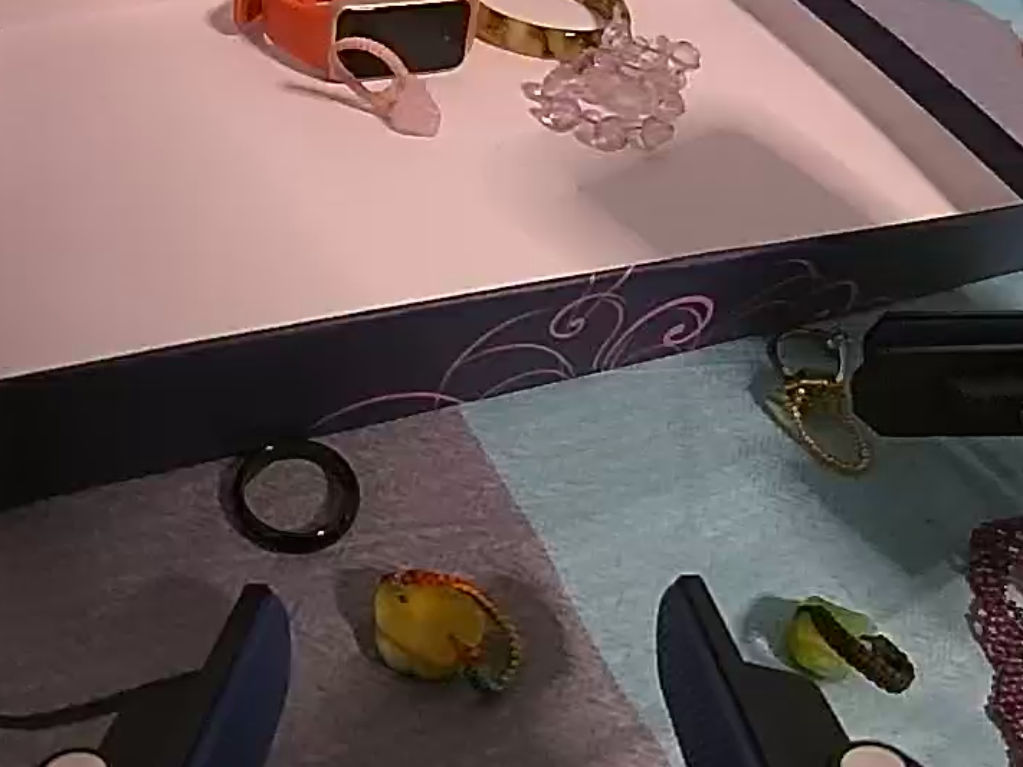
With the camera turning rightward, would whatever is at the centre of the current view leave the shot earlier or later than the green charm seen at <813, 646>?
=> Earlier
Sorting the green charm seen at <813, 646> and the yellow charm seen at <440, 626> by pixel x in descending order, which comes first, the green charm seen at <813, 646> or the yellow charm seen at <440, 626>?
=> The green charm
